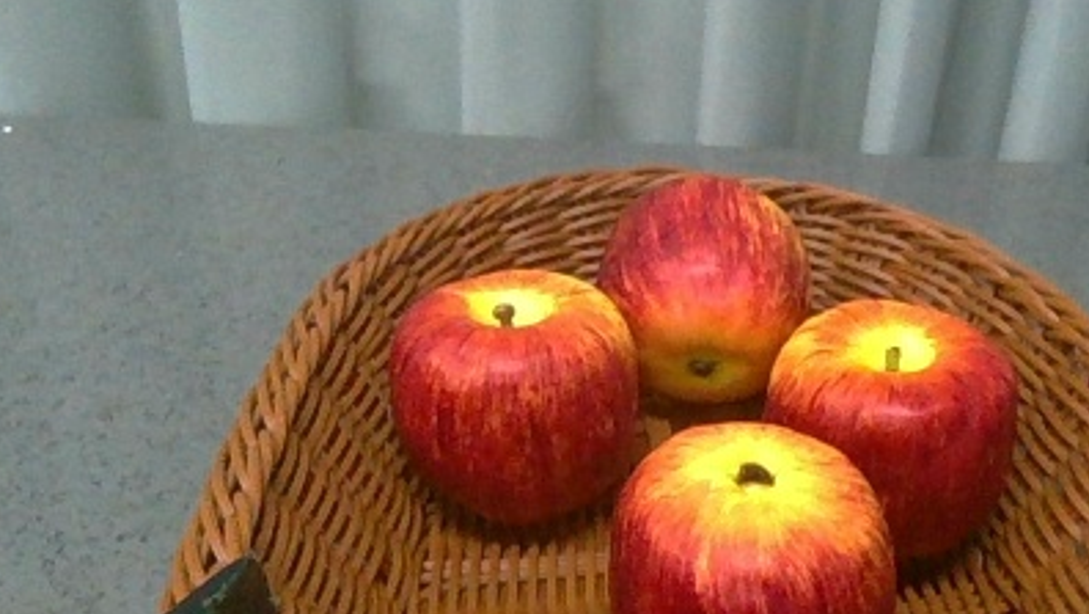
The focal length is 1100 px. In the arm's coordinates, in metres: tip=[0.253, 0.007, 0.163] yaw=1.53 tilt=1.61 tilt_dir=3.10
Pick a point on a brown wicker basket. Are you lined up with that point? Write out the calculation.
Brown wicker basket: pixel (358, 491)
Going straight down, the gripper lands: below the image
Offset right in the image ≈ -0.075 m
Offset up in the image ≈ 0.170 m
Image right, in the arm's axes = (cos(yaw), sin(yaw)) = (cos(1.53), sin(1.53)) = (0.041, 0.999)
Image up, in the arm's axes = (-sin(yaw), cos(yaw)) = (-0.999, 0.041)
Move = offset right · image right + offset up · image up = -0.075 · (0.041, 0.999) + 0.170 · (-0.999, 0.041) = (-0.173, -0.068) m
New position = tip + move = (0.253, 0.007) + (-0.173, -0.068) = (0.080, -0.061) m
Length of the move = √((-0.173)² + (-0.068)²) = 0.186 m
Lined up (within 0.02 m)? 0.186 ≥ 0.02, so no
